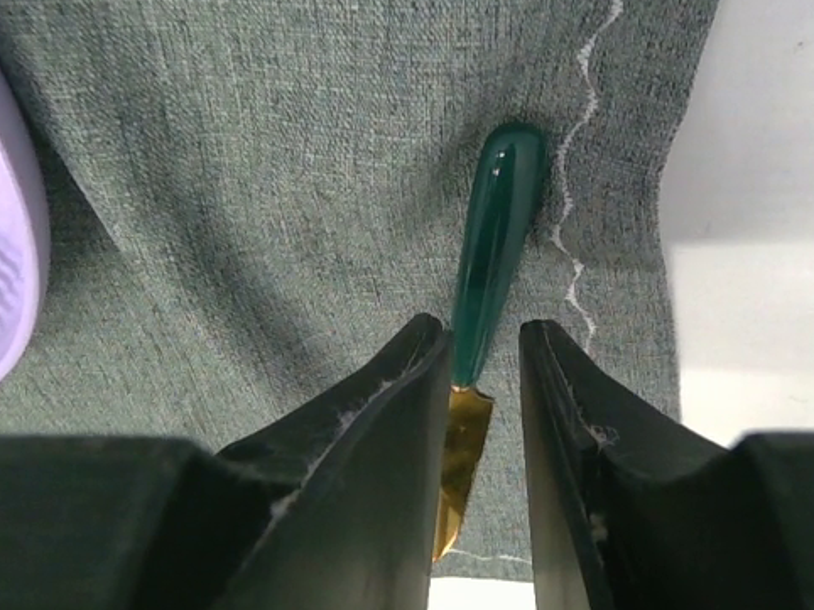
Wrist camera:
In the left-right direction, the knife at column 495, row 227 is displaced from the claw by 0.1 in right.
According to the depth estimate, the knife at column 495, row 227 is 6.0 in from the camera.
